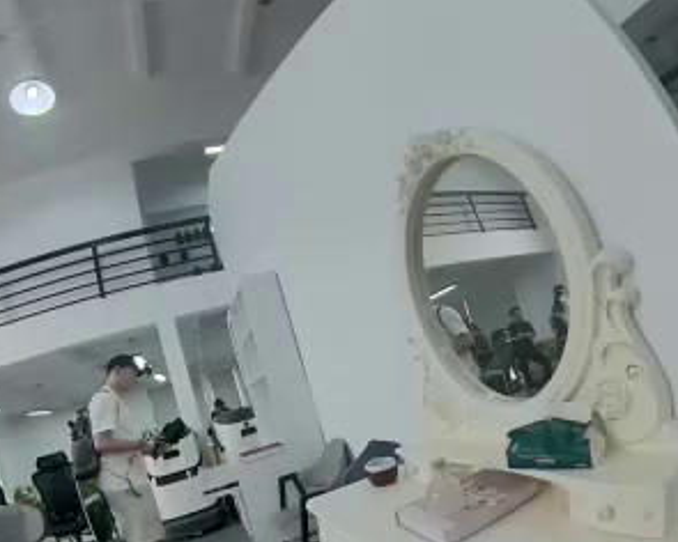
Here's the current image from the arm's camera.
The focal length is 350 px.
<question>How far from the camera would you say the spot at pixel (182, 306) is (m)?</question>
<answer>3.86 meters or so.</answer>
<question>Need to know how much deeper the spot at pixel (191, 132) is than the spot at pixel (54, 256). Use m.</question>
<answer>1.23 meters, approximately.</answer>
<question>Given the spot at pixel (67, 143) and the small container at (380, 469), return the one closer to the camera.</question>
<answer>the small container at (380, 469)</answer>
